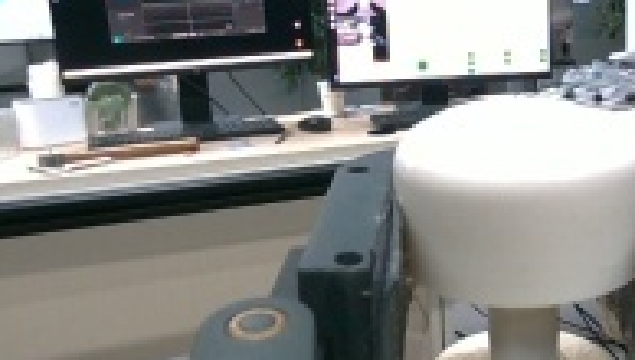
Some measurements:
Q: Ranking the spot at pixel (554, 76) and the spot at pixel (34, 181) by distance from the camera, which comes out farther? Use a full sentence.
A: Seen from the camera, of the spot at pixel (554, 76) and the spot at pixel (34, 181) the further one is the spot at pixel (554, 76).
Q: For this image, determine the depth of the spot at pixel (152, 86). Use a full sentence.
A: From where the picture was taken, the spot at pixel (152, 86) is about 2.06 m away.
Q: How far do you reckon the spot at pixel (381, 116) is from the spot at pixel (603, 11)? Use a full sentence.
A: In the real scene, the spot at pixel (381, 116) and the spot at pixel (603, 11) are separated by 3.65 m, point to point.
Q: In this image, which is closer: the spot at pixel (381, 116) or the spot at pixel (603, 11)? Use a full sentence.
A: Of the spot at pixel (381, 116) and the spot at pixel (603, 11), the camera is closer to the spot at pixel (381, 116).
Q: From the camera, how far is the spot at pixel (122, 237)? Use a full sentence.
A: The spot at pixel (122, 237) appears at a camera distance of 1.55 m.
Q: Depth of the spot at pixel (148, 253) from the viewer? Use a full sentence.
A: The z-distance from the camera to the spot at pixel (148, 253) is 1.57 m.
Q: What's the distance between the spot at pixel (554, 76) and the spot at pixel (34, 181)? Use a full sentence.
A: The straight-line distance between the spot at pixel (554, 76) and the spot at pixel (34, 181) is 1.38 m.
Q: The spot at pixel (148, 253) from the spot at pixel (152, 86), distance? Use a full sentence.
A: distance from the spot at pixel (148, 253) to the spot at pixel (152, 86) is roughly 0.65 m
